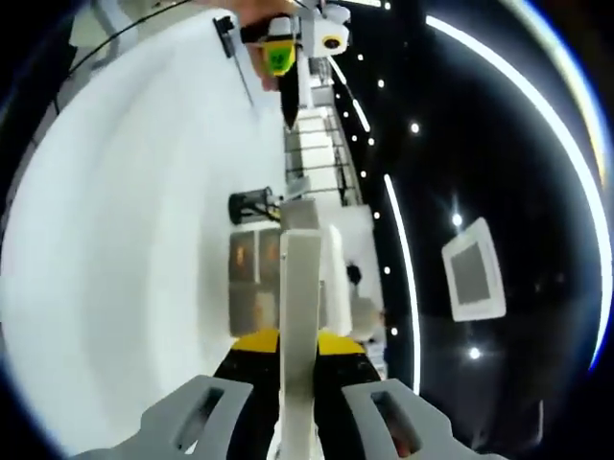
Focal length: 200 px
the spot at pixel (405, 144) distance from lens:
9.8 ft
the spot at pixel (424, 96) distance from viewpoint:
6.7 ft
the spot at pixel (155, 100) depth value:
0.6 ft
closer to viewer the spot at pixel (135, 175) vs the spot at pixel (435, 350):
The spot at pixel (135, 175)
